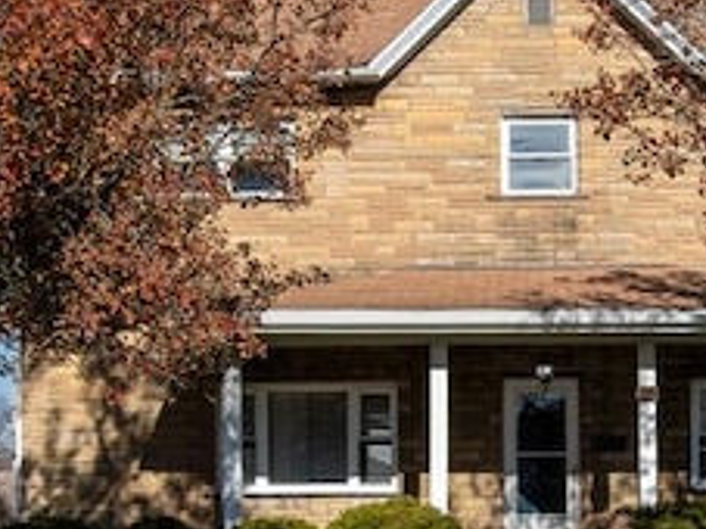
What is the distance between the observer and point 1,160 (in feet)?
30.3

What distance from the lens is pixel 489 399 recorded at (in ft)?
63.0

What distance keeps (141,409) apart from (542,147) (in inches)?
230

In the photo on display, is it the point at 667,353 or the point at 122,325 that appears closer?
the point at 122,325

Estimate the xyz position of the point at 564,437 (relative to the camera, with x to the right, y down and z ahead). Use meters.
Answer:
(2.55, 2.08, 19.08)

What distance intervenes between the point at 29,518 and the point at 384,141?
6175 millimetres

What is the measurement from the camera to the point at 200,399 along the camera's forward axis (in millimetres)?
19380

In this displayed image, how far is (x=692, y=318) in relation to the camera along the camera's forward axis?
55.2 ft

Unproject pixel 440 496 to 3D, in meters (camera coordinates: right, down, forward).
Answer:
(0.95, 2.54, 17.40)

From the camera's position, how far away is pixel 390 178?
19.8 meters

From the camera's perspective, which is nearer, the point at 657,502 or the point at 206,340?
the point at 206,340

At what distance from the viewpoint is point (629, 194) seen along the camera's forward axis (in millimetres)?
19480

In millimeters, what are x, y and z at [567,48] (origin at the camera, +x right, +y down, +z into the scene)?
(2644, -2659, 19634)

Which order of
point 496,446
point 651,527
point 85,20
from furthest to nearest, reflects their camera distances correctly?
point 496,446
point 651,527
point 85,20

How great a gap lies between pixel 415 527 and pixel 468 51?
250 inches

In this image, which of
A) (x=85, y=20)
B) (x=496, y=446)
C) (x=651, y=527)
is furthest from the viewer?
(x=496, y=446)

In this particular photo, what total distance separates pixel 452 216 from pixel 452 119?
1189 millimetres

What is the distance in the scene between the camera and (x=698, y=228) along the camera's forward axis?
63.4ft

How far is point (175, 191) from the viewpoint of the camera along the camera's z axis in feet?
33.7

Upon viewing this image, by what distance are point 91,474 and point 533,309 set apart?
241 inches

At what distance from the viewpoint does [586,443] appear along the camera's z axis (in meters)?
19.0

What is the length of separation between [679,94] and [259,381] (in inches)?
302
